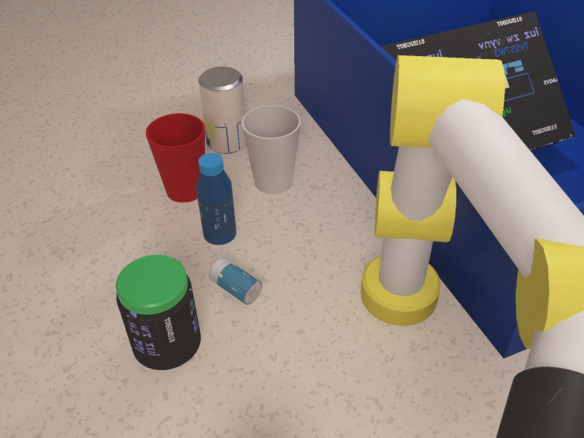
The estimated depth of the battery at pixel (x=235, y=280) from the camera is 75 centimetres.
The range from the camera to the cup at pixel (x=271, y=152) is 85 centimetres.
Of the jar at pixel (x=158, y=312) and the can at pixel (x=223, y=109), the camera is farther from the can.
